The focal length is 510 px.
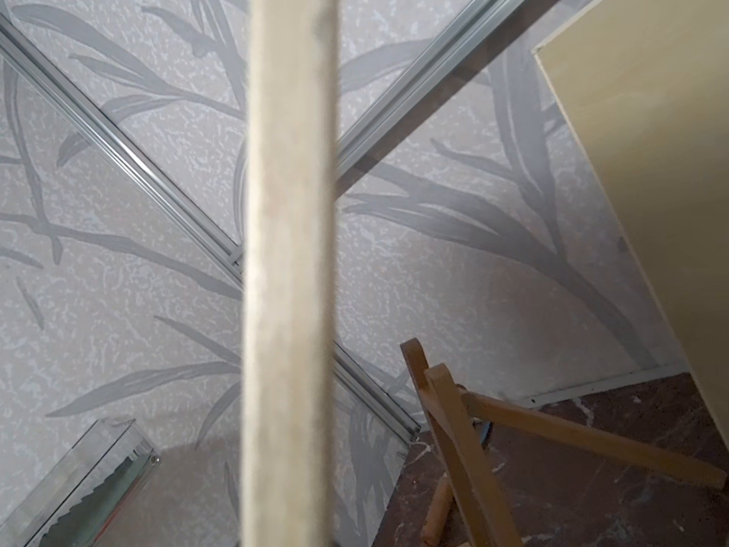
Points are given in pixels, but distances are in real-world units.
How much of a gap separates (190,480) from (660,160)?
0.629 m

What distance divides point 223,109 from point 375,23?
0.781 ft

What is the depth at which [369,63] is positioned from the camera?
54.1cm

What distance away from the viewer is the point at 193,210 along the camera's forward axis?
2.573 feet

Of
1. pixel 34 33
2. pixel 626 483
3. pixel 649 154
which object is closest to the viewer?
pixel 649 154

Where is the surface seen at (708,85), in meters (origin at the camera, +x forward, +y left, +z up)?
(0.266, -0.156, 0.081)

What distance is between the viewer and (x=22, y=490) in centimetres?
55.3

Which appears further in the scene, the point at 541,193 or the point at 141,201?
the point at 141,201

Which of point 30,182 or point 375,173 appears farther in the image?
point 30,182

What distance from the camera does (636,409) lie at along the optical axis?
0.583 meters

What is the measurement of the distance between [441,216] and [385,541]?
41.8 centimetres

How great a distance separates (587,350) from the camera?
0.660 m

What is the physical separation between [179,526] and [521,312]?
0.504 metres

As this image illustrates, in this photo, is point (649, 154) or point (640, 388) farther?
point (640, 388)

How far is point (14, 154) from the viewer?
0.671 m

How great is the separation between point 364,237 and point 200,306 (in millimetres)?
278

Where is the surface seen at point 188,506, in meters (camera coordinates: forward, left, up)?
(0.664, 0.237, -0.291)

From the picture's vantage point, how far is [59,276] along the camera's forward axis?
65.5 centimetres

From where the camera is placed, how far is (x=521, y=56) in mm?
487

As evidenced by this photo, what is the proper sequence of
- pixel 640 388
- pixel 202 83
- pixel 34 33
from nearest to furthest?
pixel 640 388
pixel 202 83
pixel 34 33

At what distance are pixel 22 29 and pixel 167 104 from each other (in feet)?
0.877

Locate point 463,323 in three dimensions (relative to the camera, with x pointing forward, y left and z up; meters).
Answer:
(0.715, -0.125, -0.062)

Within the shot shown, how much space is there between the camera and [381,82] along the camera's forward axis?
21.63 inches
